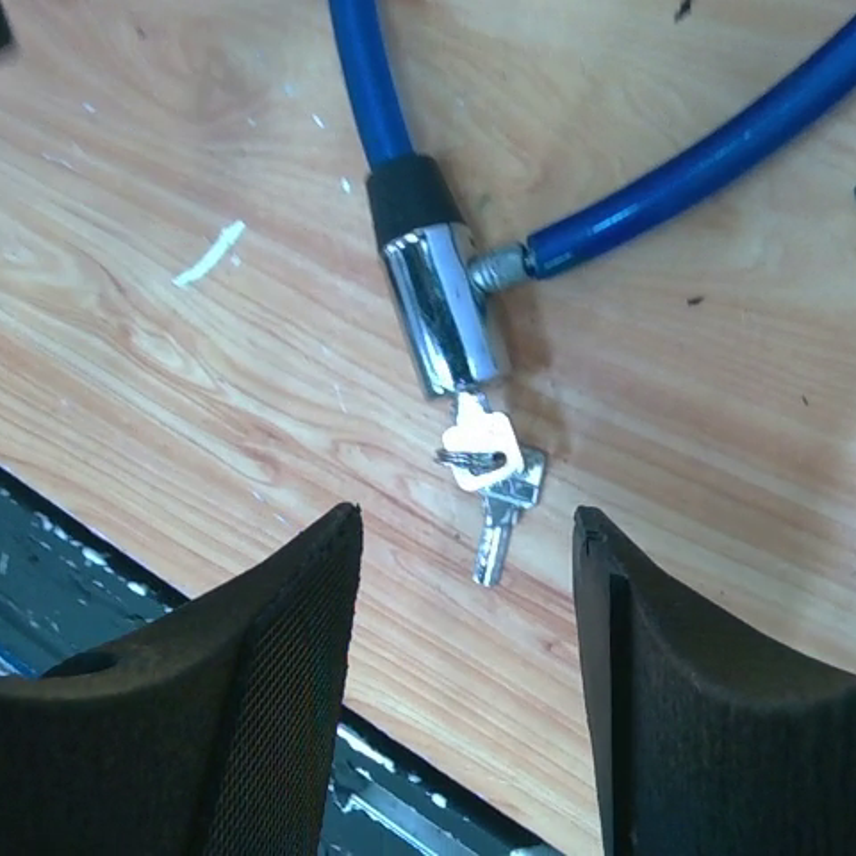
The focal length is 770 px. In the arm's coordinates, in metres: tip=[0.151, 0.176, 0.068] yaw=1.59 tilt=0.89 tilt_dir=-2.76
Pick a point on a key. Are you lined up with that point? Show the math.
Key: pixel (509, 498)
Going straight down, the gripper lands at: (564, 487)
Offset right in the picture ~ -0.014 m
Offset up in the picture ~ -0.003 m
Picture right, in the arm's axes = (cos(yaw), sin(yaw)) = (cos(1.59), sin(1.59)) = (-0.019, 1.000)
Picture up, in the arm's axes = (-sin(yaw), cos(yaw)) = (-1.000, -0.019)
Move = offset right * picture right + offset up * picture up = -0.014 * (-0.019, 1.000) + (-0.003) * (-1.000, -0.019) = (0.003, -0.014) m
New position = tip + move = (0.151, 0.176) + (0.003, -0.014) = (0.154, 0.162) m
Length of the move = sqrt(0.003**2 + (-0.014)**2) = 0.014 m
Lined up (within 0.02 m)? 0.014 < 0.02, so yes
